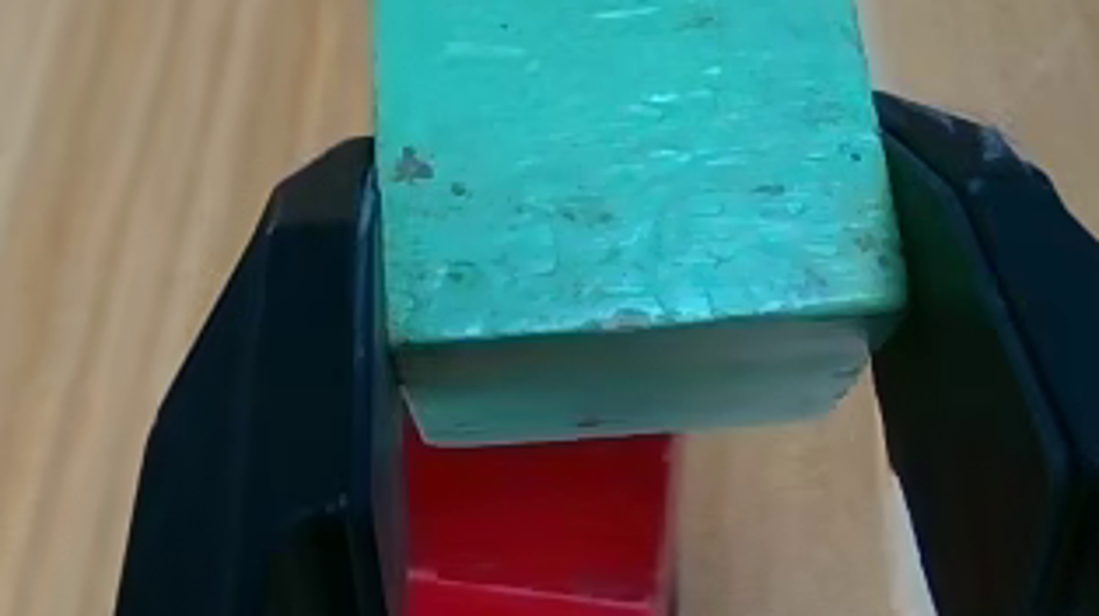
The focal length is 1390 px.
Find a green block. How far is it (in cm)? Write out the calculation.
Position in the image: (628, 138)
Endpoints: (378, 181), (876, 138)
Span in the image = sqrt((876 - 378)^2 + (181 - 138)^2) = 500 px
Physical span ≈ 3.9 cm
Depth = focal length * physical span / span in the image = 1390 * 3.9 / 500 = 10.8 cm
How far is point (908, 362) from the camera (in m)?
0.106
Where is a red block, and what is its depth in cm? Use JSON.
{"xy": [533, 540], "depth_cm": 17.7}
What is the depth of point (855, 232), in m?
0.105
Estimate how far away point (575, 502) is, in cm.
17.9
